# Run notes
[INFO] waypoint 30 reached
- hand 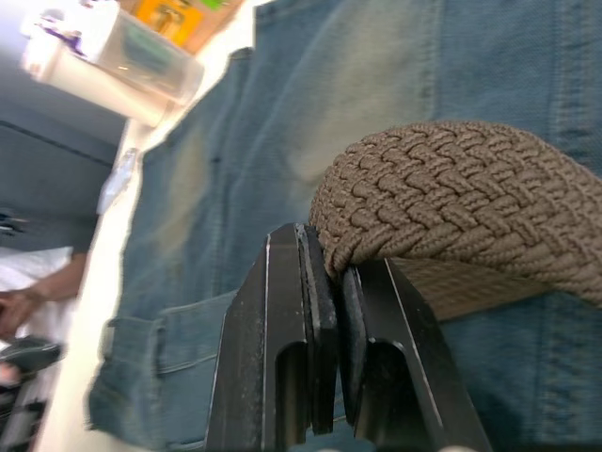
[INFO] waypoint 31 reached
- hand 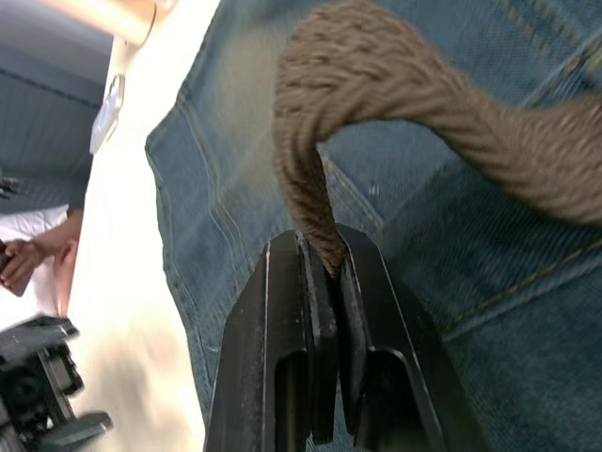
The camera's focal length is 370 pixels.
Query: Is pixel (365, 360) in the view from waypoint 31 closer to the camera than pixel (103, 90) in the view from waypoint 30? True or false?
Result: True.
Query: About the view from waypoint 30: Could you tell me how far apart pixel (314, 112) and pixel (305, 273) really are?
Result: ~227 millimeters.
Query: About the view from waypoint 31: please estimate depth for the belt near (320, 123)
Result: ~59 millimeters.
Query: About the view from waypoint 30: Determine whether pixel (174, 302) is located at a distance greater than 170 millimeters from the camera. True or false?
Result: True.
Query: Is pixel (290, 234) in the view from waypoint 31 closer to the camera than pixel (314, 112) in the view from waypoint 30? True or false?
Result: True.
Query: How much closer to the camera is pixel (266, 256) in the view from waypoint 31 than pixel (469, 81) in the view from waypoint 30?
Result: 107 millimeters.
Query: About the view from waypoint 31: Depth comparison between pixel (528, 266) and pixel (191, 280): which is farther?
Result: Pixel (191, 280).
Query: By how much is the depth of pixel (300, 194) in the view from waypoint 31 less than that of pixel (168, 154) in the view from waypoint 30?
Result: 472 millimeters.
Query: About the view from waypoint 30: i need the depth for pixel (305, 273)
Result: ~68 millimeters.
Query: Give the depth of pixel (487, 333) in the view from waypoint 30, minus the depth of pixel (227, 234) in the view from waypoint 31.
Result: -93 millimeters.
